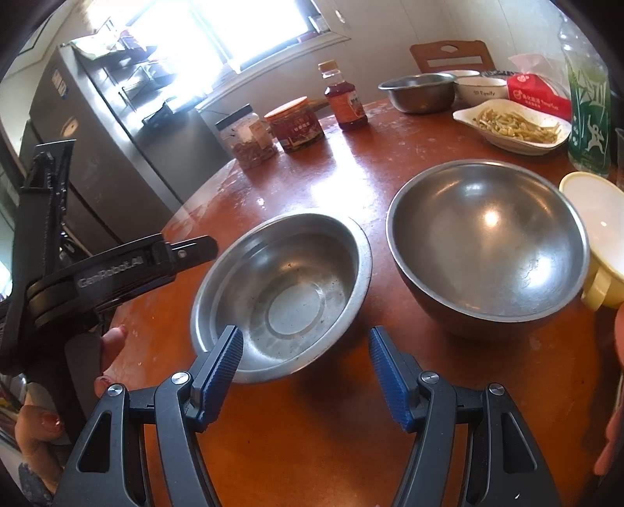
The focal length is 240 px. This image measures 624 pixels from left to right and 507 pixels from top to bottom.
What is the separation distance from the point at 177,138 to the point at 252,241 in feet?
3.44

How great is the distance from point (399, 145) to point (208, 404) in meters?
0.36

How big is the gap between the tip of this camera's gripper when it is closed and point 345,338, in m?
0.04

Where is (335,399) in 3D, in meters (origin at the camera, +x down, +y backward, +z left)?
(0.082, -0.132, -0.017)

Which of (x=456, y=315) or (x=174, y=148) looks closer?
(x=456, y=315)

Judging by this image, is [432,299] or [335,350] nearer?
[432,299]

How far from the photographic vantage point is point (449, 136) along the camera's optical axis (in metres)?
0.27

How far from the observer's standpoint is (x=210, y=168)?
43.24 inches

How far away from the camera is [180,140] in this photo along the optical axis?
90.9 centimetres

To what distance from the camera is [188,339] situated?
0.744ft

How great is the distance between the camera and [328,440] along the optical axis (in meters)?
0.12

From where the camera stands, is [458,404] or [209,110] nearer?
[458,404]

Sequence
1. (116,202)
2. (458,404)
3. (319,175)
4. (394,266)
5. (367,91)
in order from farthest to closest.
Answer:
(367,91) > (116,202) > (319,175) > (394,266) > (458,404)

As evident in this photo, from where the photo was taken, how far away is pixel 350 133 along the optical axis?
402 mm

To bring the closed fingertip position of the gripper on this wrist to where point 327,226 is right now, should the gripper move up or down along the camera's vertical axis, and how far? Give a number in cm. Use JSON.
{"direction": "up", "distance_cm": 6.7}

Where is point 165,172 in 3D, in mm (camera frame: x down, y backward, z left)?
(-390, -812, 588)

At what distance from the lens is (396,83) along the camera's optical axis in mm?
377

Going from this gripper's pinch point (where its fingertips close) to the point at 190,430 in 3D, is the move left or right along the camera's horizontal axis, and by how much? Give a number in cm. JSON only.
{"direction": "left", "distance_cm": 3.6}

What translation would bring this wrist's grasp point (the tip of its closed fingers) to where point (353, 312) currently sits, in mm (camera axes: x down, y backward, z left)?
(-14, 11, -22)

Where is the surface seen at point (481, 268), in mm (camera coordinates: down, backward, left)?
(1, -124, -110)

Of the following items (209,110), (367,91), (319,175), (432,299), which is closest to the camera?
(432,299)

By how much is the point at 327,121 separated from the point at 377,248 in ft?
1.58

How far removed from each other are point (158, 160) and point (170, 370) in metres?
0.92

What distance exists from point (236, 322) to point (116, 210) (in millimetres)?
1071

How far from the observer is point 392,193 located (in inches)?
9.27

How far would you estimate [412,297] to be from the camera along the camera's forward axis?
0.15m

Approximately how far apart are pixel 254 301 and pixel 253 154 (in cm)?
39.8
